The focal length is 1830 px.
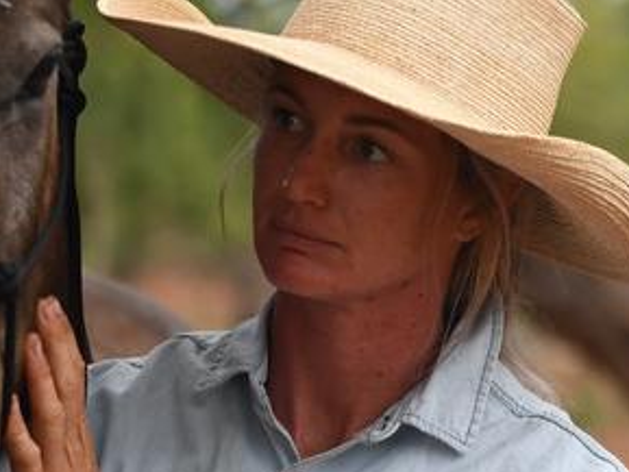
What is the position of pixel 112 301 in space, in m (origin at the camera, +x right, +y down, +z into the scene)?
(-0.49, 0.16, 4.41)

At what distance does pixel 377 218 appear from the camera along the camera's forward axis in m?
2.10

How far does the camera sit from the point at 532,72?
2.23 metres

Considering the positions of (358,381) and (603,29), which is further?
(603,29)

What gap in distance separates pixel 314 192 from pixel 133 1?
0.35 meters

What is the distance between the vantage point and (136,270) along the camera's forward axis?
153 feet

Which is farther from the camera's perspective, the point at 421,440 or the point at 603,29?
the point at 603,29

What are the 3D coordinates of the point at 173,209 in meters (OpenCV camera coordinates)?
(-2.23, -0.41, 28.90)

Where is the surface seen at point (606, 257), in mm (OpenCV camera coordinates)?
(367, 27, 2343)

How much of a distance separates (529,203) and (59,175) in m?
0.60

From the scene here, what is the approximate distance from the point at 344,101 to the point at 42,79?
37 cm

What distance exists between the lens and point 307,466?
210 centimetres

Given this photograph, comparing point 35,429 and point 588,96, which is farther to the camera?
point 588,96

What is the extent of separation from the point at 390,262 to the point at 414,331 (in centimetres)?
12

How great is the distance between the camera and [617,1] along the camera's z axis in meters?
31.1

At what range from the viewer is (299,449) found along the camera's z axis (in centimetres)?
217

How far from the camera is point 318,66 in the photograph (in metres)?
2.02

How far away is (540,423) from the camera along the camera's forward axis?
2.13m

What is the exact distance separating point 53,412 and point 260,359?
1.14 ft

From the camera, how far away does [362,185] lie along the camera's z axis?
2.11 m

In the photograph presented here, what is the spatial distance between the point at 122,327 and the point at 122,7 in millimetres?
2153
